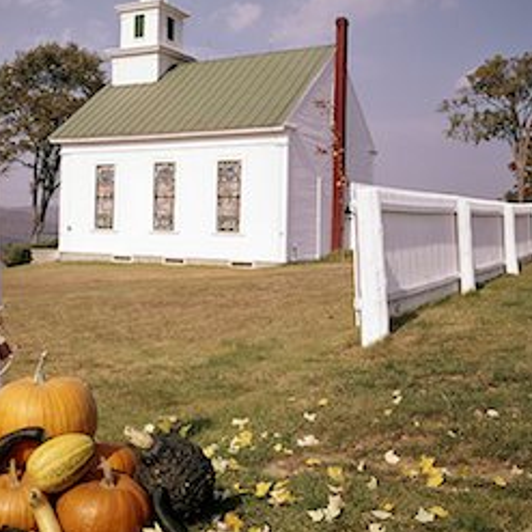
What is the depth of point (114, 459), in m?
3.366
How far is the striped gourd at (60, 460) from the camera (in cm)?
305.1
